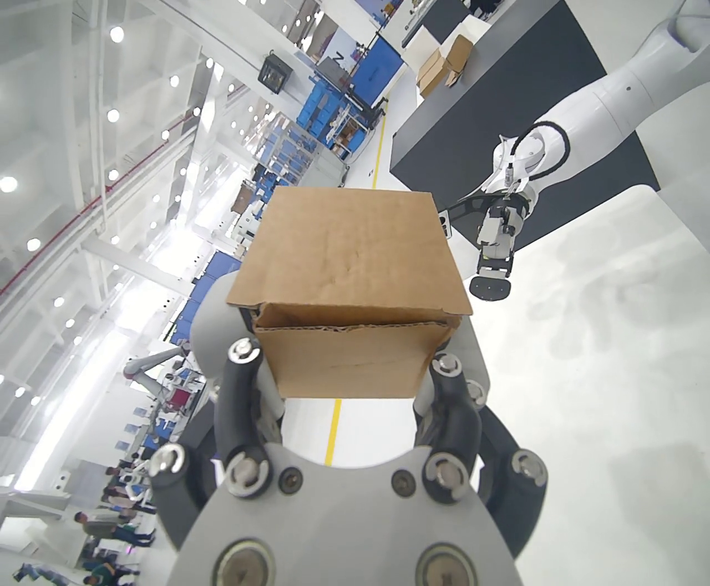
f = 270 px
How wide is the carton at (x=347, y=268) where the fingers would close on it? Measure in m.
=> Approximately 0.087 m
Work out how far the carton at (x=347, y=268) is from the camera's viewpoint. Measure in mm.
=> Approximately 103 mm
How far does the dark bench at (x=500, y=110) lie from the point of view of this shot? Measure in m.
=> Approximately 0.887 m
